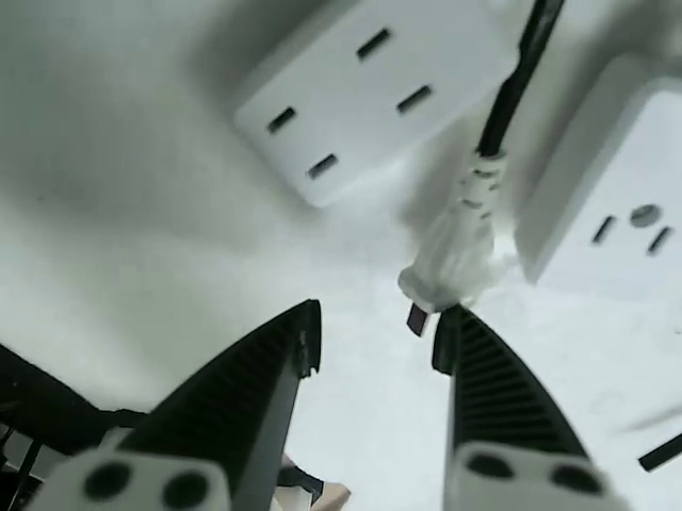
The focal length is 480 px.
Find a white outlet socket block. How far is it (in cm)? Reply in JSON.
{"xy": [598, 233], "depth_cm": 10.3}
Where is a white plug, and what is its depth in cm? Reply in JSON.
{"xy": [449, 274], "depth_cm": 11.8}
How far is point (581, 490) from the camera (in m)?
0.070
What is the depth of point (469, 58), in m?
0.083
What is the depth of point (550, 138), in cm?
10.7
